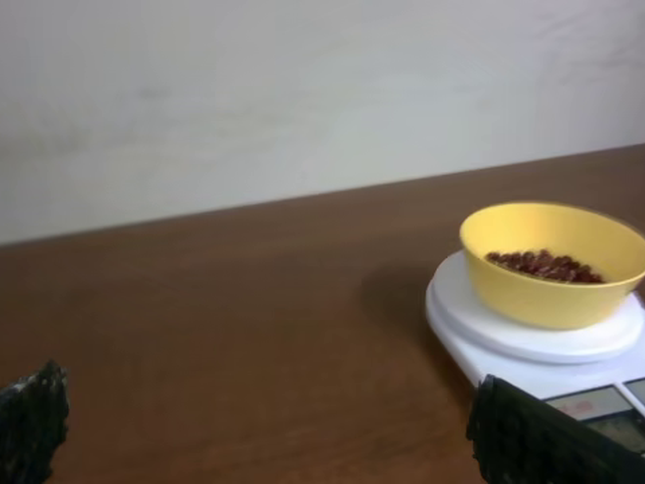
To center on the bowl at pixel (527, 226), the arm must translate right.
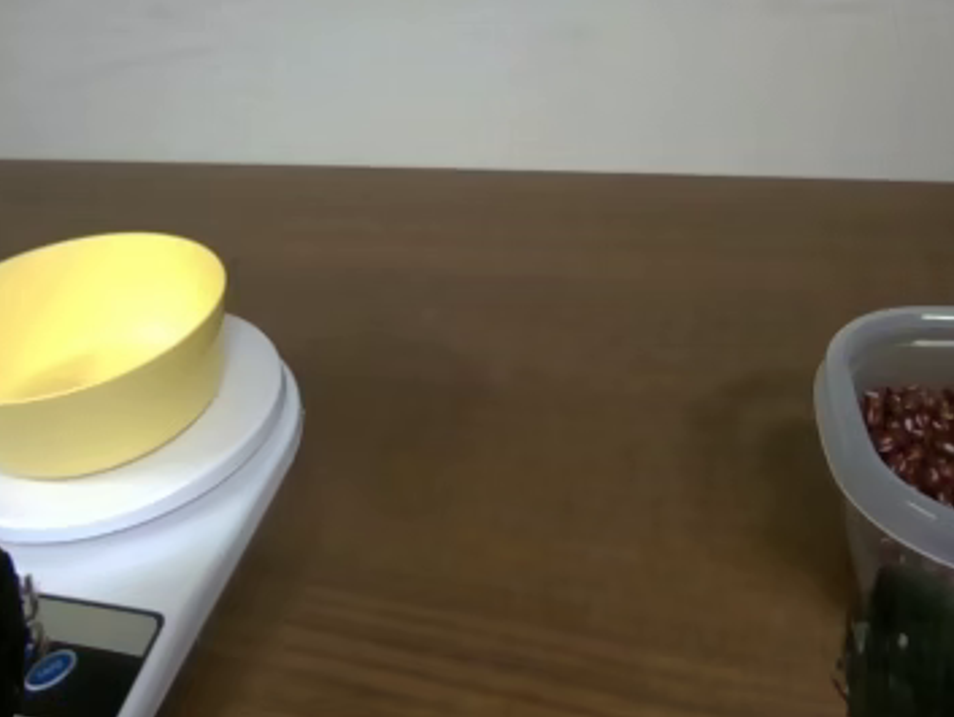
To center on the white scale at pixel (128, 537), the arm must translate left.
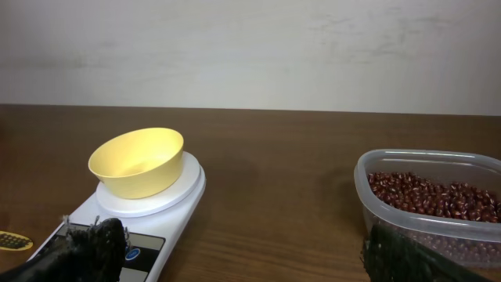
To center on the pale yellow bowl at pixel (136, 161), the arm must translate left.
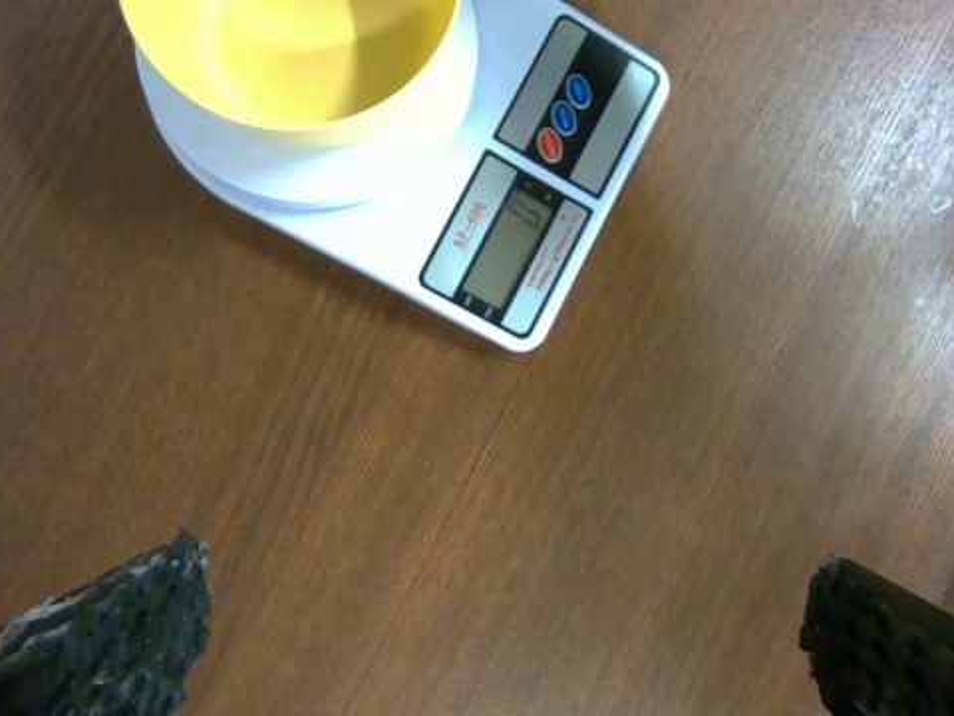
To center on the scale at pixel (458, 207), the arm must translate left.
